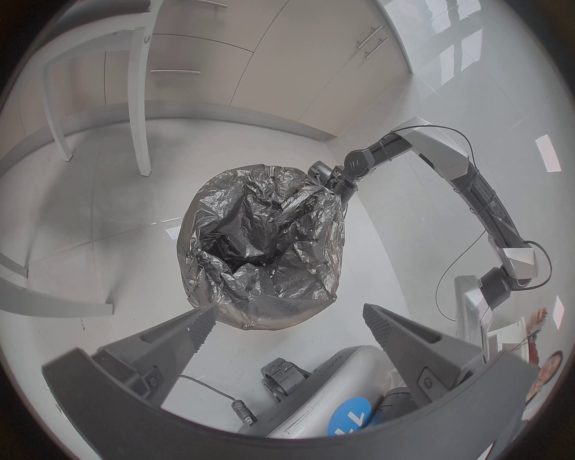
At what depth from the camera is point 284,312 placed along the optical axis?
162 mm

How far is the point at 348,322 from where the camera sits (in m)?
0.530

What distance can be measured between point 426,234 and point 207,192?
106.6cm

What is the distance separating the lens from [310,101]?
608mm

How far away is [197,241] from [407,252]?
1.101 meters

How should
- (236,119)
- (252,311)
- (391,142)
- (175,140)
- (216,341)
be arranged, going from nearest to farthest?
1. (252,311)
2. (391,142)
3. (216,341)
4. (175,140)
5. (236,119)

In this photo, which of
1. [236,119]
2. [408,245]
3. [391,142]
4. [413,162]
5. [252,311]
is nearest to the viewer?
[252,311]

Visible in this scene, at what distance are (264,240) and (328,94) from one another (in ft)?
2.671

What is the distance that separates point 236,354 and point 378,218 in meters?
1.033

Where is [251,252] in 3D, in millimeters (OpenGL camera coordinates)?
(-52, -32, -219)

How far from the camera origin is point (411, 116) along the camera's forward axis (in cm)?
59.6

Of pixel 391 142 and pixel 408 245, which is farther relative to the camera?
pixel 408 245

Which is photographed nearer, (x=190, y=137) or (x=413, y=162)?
(x=190, y=137)

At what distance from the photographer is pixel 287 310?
164 millimetres

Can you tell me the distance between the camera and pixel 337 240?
10.11 inches

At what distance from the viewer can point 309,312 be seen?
0.586ft

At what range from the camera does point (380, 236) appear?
948 millimetres

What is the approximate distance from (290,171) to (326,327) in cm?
50.4

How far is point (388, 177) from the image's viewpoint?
81.9cm

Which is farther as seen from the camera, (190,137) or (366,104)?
(366,104)

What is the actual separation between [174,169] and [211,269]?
1.440ft

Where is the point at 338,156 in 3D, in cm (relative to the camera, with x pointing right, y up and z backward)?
(37.2, 53.9, -102.7)

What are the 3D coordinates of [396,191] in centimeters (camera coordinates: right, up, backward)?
(66.1, 23.8, -80.4)
